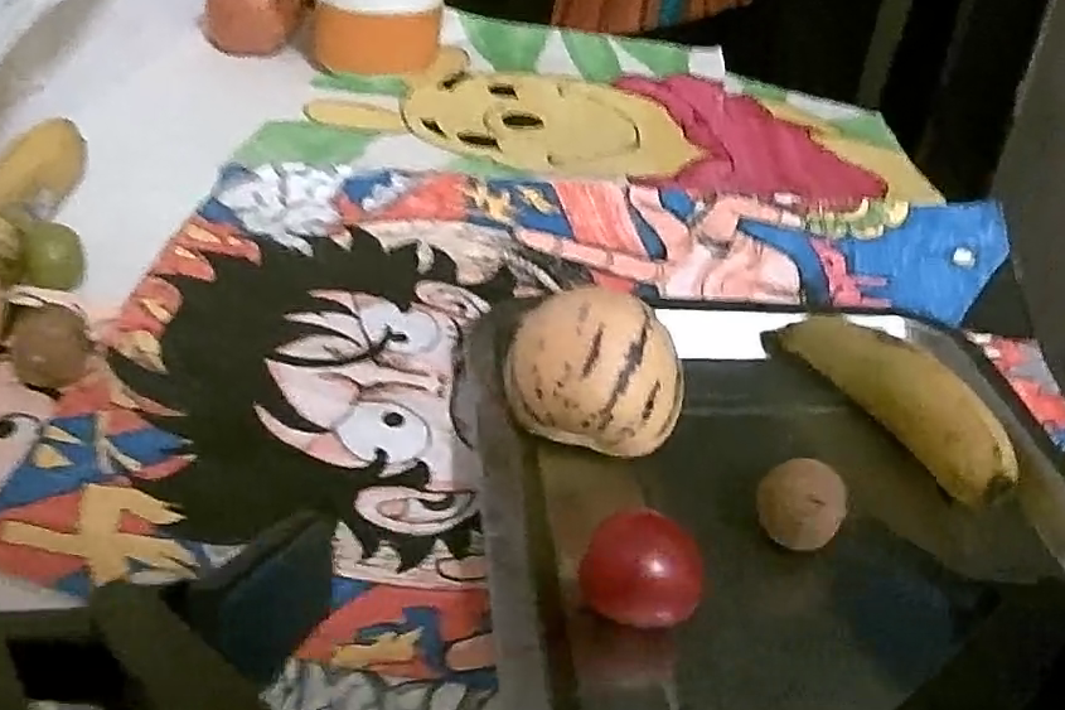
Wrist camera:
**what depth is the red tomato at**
22.8 centimetres

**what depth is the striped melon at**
26.8 centimetres

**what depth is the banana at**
33.1 centimetres

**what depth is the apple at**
54.1 centimetres

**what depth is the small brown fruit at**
26.5 centimetres

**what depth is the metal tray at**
24.7 centimetres

